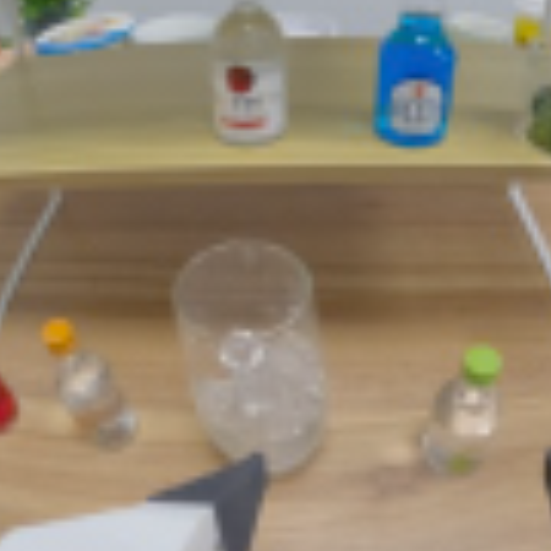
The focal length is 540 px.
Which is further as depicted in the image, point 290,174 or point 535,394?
point 535,394

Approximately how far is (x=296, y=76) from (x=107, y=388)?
9.16 inches

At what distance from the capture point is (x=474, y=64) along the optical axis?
0.356 metres

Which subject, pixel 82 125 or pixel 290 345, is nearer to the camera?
pixel 290 345

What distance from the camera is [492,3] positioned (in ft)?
5.849

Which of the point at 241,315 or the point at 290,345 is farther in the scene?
the point at 241,315

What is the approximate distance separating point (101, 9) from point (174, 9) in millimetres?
324

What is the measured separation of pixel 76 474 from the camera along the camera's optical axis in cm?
31.3

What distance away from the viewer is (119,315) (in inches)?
16.32

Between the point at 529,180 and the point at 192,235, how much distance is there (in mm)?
306

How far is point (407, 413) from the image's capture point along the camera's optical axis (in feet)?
1.087

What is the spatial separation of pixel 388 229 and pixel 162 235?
0.671 ft

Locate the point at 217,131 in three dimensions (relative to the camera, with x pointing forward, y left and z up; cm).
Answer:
(29.0, 3.4, 7.8)

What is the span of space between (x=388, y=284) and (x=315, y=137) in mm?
175

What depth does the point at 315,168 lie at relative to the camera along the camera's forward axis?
0.261 meters

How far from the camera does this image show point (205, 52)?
0.389m

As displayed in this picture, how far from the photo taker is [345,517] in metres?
0.285

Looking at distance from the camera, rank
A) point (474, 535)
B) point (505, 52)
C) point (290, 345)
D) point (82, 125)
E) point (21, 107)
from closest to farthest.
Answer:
point (290, 345), point (474, 535), point (82, 125), point (21, 107), point (505, 52)

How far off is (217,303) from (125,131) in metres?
0.114

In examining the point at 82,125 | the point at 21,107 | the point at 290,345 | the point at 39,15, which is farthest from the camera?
the point at 39,15

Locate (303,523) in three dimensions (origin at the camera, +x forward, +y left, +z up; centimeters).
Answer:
(28.5, -0.9, -14.3)

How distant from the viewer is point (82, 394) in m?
0.286

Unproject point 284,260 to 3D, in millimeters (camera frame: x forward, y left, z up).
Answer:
(248, -4, 7)
